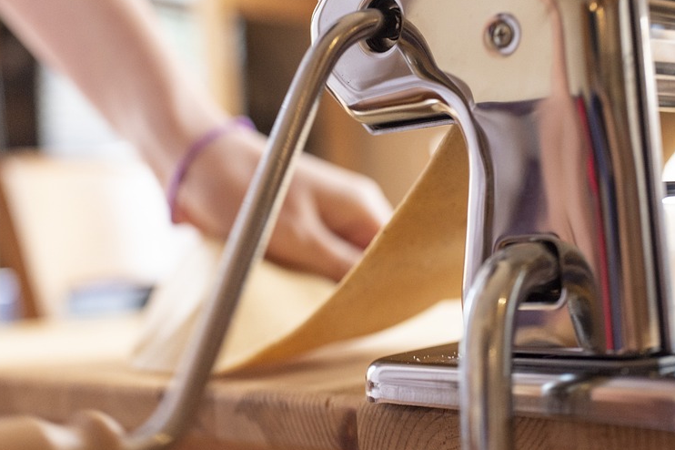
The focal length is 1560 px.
Question: What is the longest measurement of the purple bracelet seen at 196,154? Roughly is fine.
Answer: Somewhere around 6cm.

Question: i need the depth for the purple bracelet seen at 196,154
Roughly is fine.
Answer: 84cm or so.

